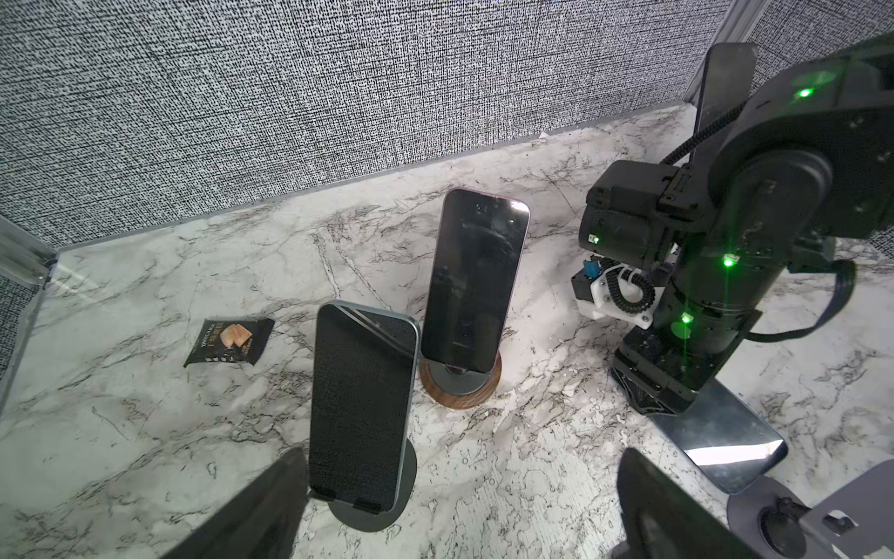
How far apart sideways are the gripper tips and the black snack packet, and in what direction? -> The lateral offset of the black snack packet from the gripper fingertips is 24.7 centimetres left.
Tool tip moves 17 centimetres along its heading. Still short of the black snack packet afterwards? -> Yes.
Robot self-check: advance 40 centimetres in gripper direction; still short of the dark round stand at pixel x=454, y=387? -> No.
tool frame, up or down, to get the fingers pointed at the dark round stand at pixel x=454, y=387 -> For pointing at the dark round stand at pixel x=454, y=387, the required vertical shift in the tool frame is down.
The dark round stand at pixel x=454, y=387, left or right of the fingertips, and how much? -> The side-to-side move that centers the gripper on the dark round stand at pixel x=454, y=387 is 0.2 centimetres left.
